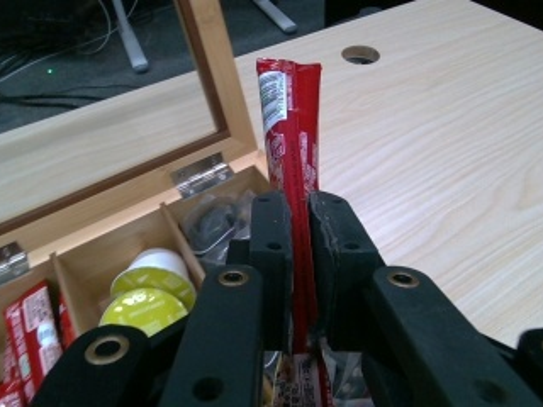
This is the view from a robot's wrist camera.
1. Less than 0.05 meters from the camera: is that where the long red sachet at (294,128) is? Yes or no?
No
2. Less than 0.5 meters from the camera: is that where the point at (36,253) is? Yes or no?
Yes
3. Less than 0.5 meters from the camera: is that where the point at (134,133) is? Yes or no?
Yes
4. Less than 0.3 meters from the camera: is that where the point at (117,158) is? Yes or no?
No
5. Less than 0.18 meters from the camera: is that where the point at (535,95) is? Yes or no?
No
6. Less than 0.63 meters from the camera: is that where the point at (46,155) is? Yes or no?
Yes
